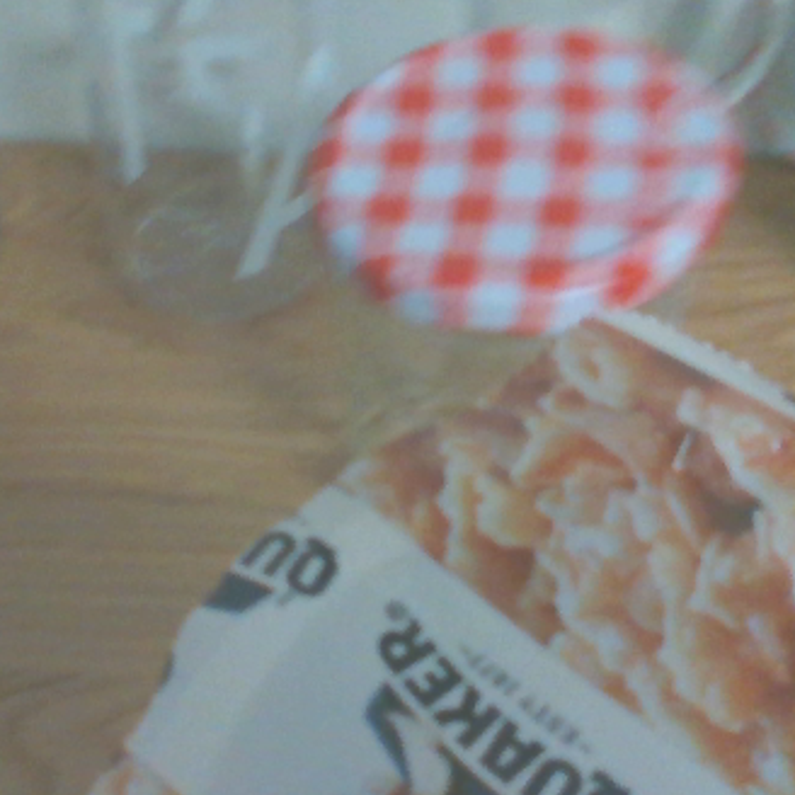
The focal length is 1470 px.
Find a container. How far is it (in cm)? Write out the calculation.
Position in the image: (519, 180)
Edges: (337, 272), (726, 110)
Span in the image = √((726 - 337)² + (272 - 110)²) = 421 px
Physical span ≈ 9.4 cm
Depth = focal length · physical span / span in the image = 1470 · 9.4 / 421 = 32.8 cm
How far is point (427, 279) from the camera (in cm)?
30.0
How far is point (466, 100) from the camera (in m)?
0.331
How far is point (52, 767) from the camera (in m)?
0.352
